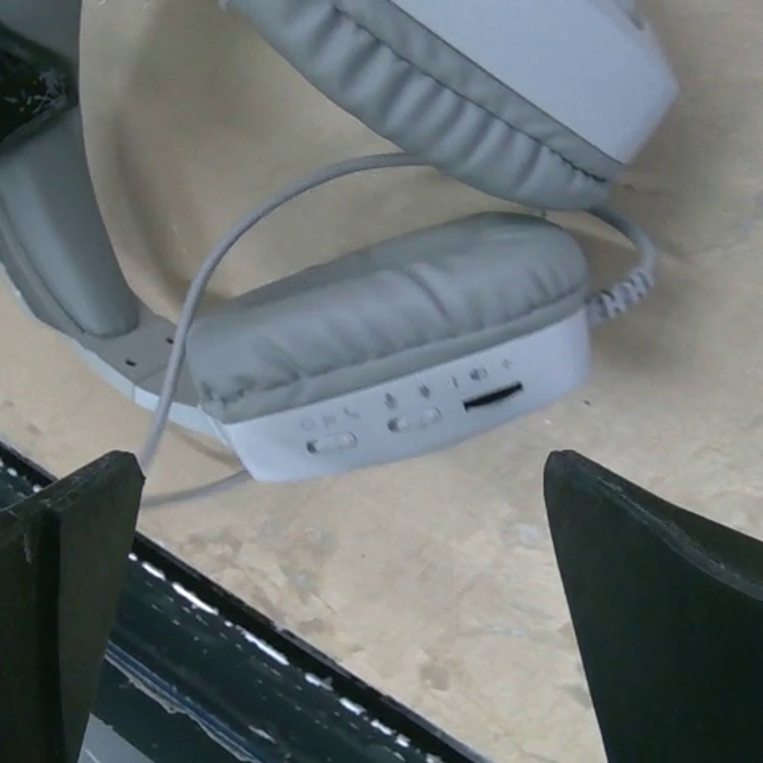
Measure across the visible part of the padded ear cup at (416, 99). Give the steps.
True span ~ 2.2 cm
Endpoints: (388, 139), (452, 48)
Apparent span = sqrt((452 - 388)**2 + (139 - 48)**2) = 111 px
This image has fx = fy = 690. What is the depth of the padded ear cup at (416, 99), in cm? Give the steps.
Depth = focal length * true span / apparent span = 690 * 2.2 / 111 = 13.7 cm
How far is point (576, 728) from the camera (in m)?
0.27
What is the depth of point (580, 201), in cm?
15.9
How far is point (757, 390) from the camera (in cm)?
20.8
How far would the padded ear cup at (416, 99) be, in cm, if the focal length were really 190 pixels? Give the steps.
Depth = focal length * true span / apparent span = 190 * 2.2 / 111 = 3.8 cm
